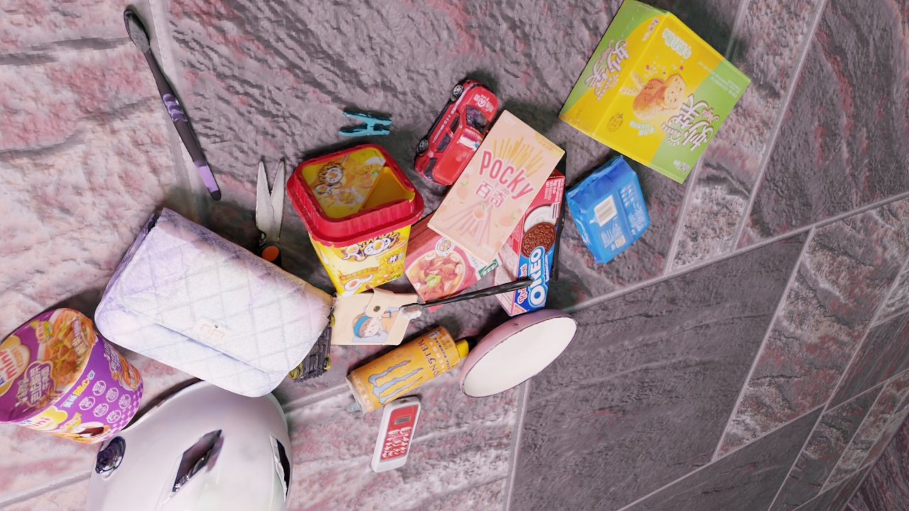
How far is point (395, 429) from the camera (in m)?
0.948
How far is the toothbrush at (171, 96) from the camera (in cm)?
56.9
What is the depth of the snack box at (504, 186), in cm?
73.3
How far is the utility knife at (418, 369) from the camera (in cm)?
90.3
